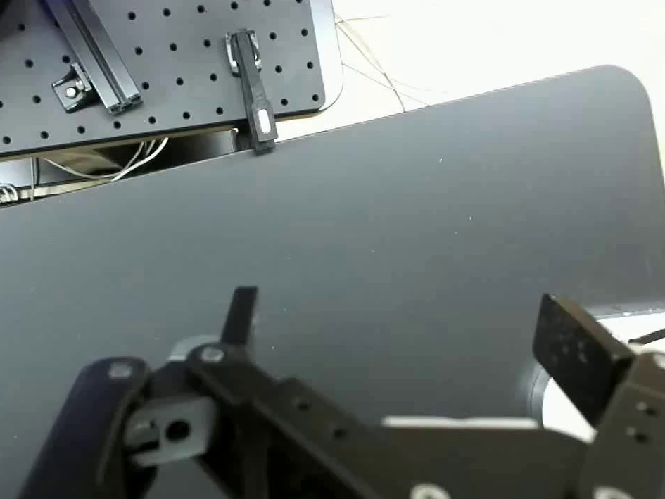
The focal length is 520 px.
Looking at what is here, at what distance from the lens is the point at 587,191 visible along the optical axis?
57.7cm

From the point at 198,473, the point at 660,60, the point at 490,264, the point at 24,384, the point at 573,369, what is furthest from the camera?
the point at 660,60

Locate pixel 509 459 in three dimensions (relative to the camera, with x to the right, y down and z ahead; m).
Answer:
(0.030, 0.036, 0.089)

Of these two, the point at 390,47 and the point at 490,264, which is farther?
the point at 390,47

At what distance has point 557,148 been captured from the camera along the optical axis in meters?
0.564

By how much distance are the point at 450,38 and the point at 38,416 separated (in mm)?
1089

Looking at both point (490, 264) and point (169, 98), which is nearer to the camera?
point (169, 98)

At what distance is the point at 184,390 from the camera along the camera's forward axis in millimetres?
109

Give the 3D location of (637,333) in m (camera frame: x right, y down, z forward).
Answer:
(0.325, 0.090, 0.573)

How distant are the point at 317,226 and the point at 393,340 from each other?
0.458 ft

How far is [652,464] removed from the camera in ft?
0.260

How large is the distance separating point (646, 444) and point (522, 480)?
0.81 inches

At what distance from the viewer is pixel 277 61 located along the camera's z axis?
48.9 cm

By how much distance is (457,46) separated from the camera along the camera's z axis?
46.34 inches

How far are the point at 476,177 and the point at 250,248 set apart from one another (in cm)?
24.5

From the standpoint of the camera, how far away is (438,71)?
1165 mm

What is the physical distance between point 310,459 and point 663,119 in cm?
157.3

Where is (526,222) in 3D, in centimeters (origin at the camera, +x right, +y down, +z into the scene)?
(20.5, -2.9, 56.0)

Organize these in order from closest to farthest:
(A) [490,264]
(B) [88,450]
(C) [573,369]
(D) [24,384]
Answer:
(B) [88,450], (C) [573,369], (D) [24,384], (A) [490,264]

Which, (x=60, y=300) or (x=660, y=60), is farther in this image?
(x=660, y=60)

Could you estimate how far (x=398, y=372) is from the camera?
0.532 metres

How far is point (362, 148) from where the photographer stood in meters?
0.509

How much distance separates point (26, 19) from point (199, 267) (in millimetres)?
256
